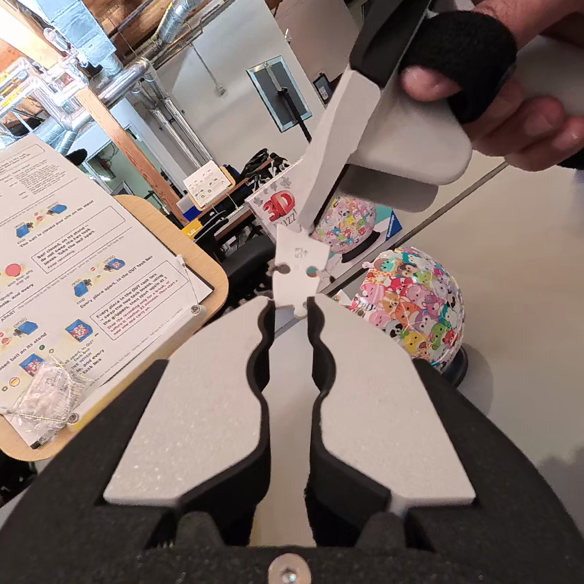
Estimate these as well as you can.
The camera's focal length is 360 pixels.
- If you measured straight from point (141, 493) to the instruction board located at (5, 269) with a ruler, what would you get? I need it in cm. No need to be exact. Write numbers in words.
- Fifty-six centimetres
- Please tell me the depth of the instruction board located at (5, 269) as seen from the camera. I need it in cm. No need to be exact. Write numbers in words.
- Forty-nine centimetres
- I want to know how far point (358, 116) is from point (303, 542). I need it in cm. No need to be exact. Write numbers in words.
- Twenty-eight centimetres
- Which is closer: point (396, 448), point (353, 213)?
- Point (396, 448)
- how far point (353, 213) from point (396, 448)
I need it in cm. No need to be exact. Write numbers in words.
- Fifty-seven centimetres
